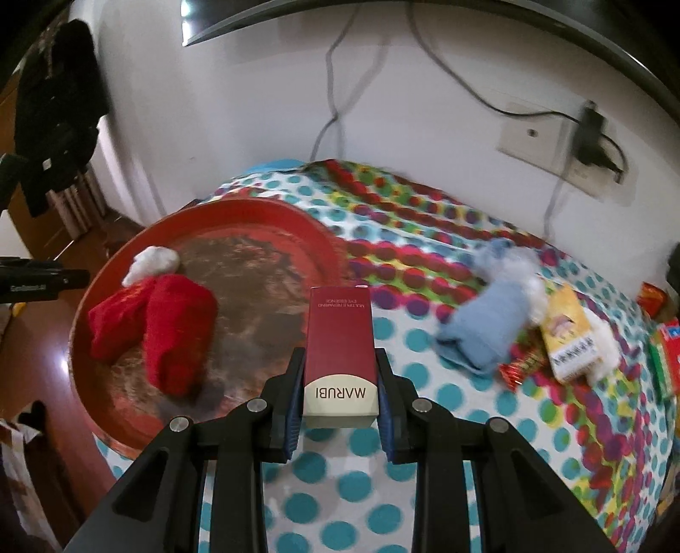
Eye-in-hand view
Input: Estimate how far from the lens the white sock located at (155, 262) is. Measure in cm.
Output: around 24.5 centimeters
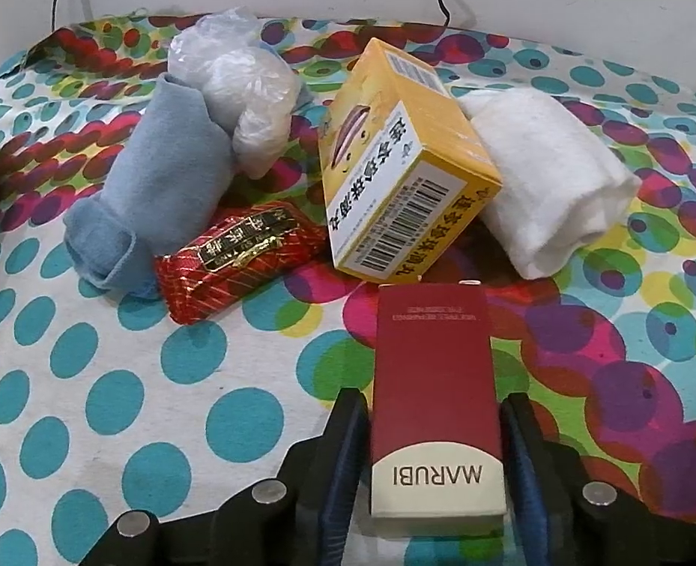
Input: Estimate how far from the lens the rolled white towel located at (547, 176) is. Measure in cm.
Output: around 12.9 centimeters
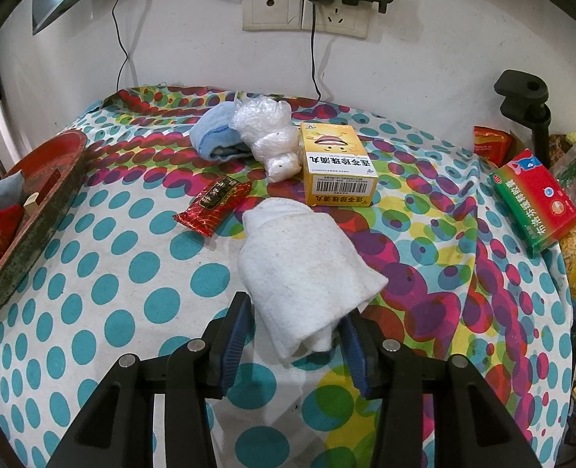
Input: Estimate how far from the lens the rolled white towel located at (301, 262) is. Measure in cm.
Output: around 9.2 centimeters
